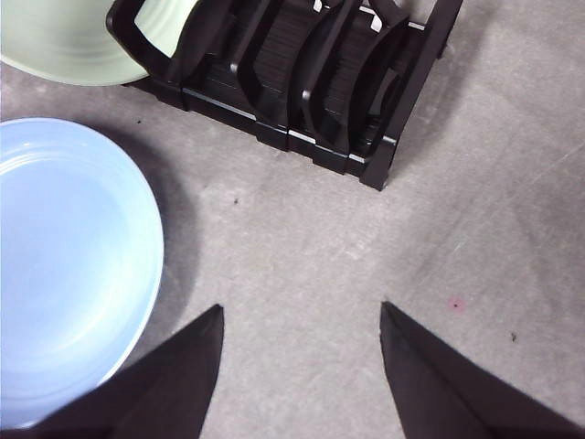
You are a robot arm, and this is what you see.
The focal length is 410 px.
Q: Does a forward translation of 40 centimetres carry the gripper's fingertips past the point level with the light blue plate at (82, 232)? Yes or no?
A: Yes.
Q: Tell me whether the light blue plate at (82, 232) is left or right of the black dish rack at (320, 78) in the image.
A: left
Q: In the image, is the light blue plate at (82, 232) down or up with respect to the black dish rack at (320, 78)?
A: down
